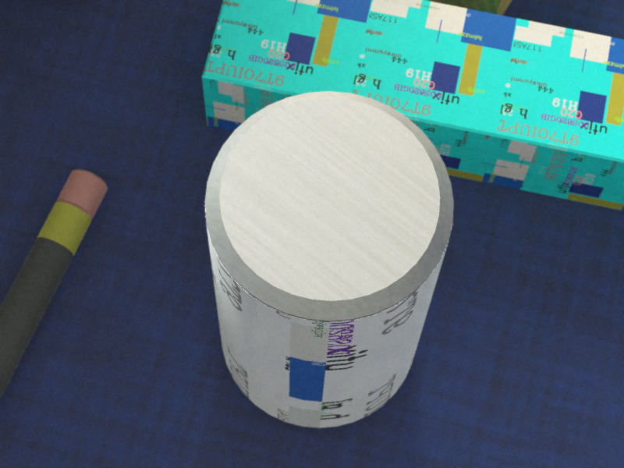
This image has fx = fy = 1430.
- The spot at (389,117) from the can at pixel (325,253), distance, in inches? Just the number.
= 1.7
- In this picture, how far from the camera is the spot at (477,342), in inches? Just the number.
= 19.2
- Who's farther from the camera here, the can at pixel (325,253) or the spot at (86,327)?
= spot at (86,327)
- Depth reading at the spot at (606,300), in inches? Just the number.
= 19.5
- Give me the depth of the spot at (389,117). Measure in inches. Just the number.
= 15.1
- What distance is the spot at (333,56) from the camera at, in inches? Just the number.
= 19.1
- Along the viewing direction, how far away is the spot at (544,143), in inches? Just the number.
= 18.7
